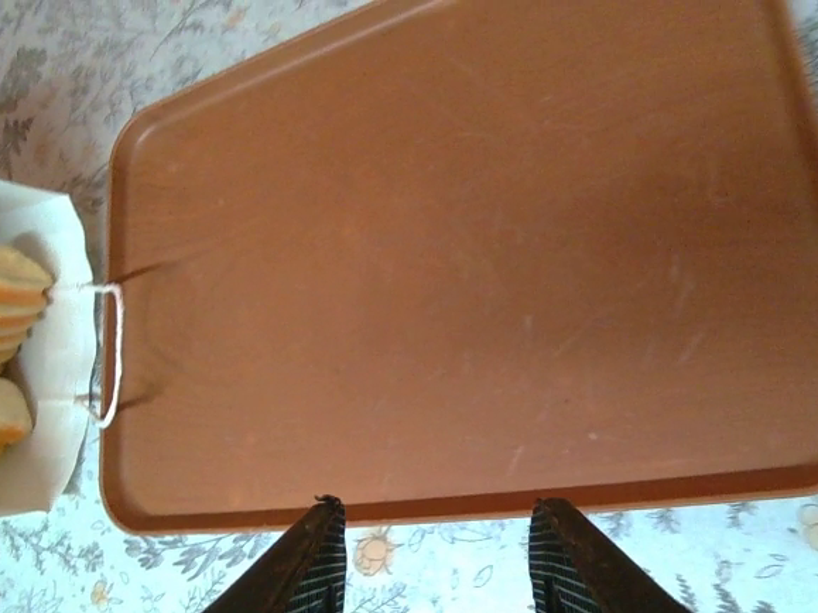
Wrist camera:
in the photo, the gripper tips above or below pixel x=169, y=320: Below.
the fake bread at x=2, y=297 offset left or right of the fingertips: Left: 0.278 meters.
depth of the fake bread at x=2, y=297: 0.352 meters.
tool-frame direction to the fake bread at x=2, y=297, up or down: Down.
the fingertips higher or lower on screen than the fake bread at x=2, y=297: Lower.
